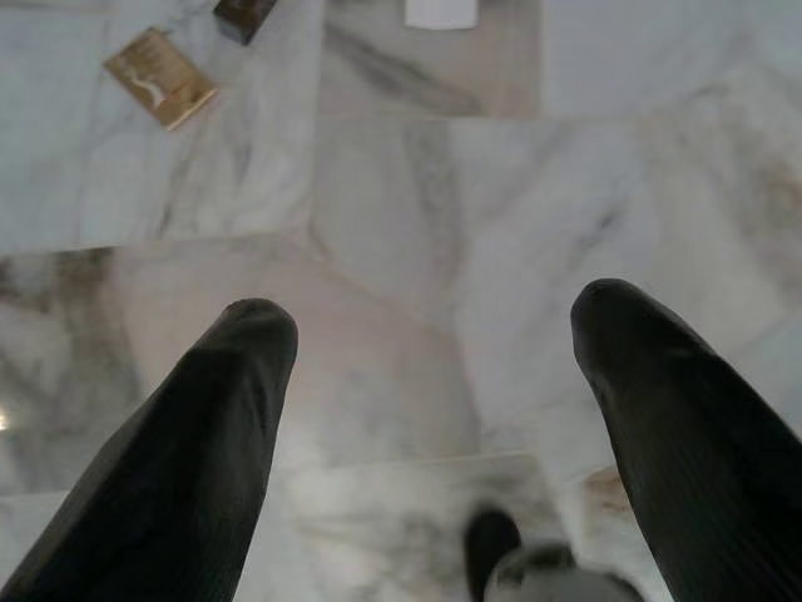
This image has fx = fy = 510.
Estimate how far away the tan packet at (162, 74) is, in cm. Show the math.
Real size ~ 8.7 cm
Opposite edges: (138, 100), (182, 55)
Size in the image = sqrt((182 - 138)**2 + (100 - 55)**2) = 63 px
Depth = focal length * real size / size in the image = 510 * 8.7 / 63 = 70.4 cm
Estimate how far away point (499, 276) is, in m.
0.68
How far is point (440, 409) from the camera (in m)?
0.65
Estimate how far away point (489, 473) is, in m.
0.64
